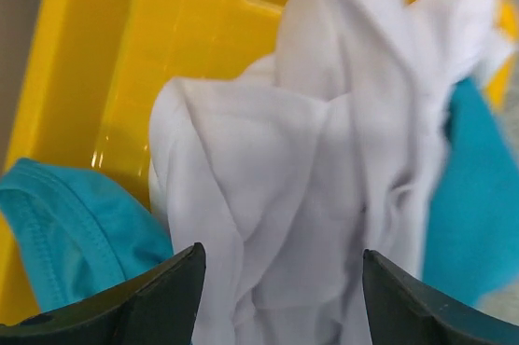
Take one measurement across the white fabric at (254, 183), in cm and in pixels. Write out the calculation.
True size ~ 13.8 cm
Edges: (152, 157), (424, 228)
Size in pixels = sqrt((424 - 152)**2 + (228 - 157)**2) = 281 px
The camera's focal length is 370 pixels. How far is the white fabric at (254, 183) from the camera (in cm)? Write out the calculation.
Depth = focal length * true size / size in pixels = 370 * 13.8 / 281 = 18.2 cm
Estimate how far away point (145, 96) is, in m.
0.23
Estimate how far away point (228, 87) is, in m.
0.19
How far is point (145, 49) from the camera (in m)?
0.23
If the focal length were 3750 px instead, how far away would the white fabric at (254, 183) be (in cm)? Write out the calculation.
Depth = focal length * true size / size in pixels = 3750 * 13.8 / 281 = 184.2 cm
